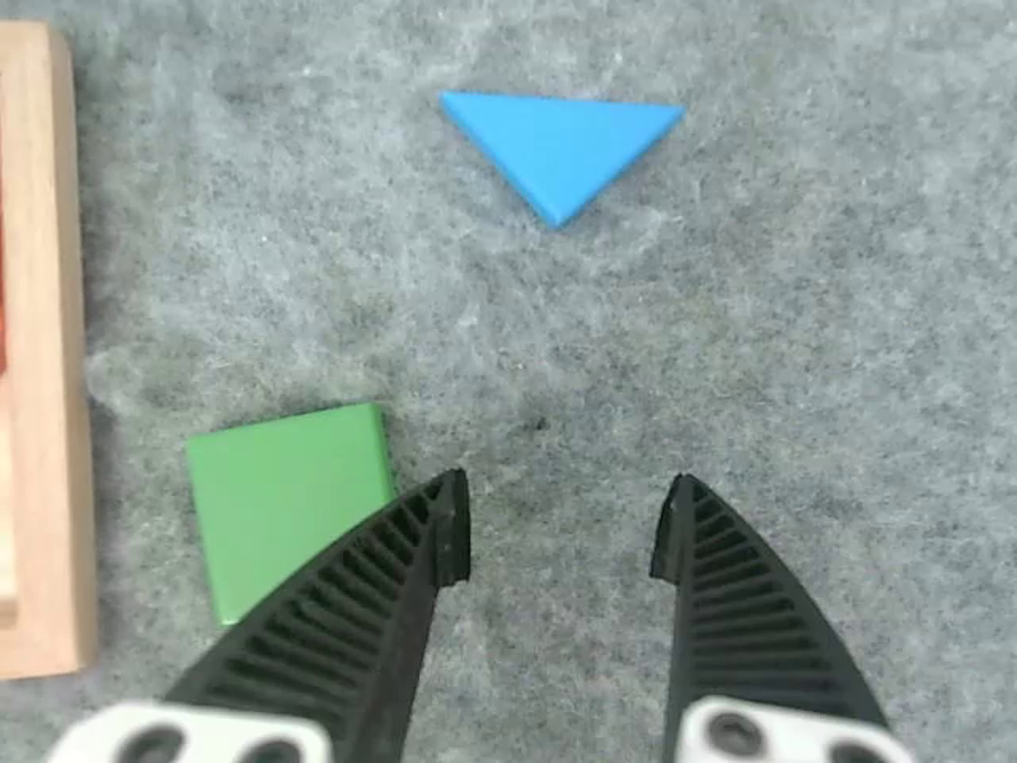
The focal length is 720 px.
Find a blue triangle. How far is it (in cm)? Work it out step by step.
Location: (560, 143)
Endpoints: (553, 226), (562, 99)
Size in pixels = sqrt((562 - 553)**2 + (226 - 99)**2) = 127 px
Real size ~ 2.5 cm
Distance from the camera = focal length * real size / size in pixels = 720 * 2.5 / 127 = 14.2 cm
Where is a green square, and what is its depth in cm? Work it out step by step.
Location: (288, 501)
Endpoints: (199, 532), (392, 494)
Size in pixels = sqrt((392 - 199)**2 + (532 - 494)**2) = 197 px
Real size ~ 3.6 cm
Distance from the camera = focal length * real size / size in pixels = 720 * 3.6 / 197 = 13.2 cm
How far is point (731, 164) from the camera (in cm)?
15.1
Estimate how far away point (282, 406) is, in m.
0.145
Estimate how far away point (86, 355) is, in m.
0.145
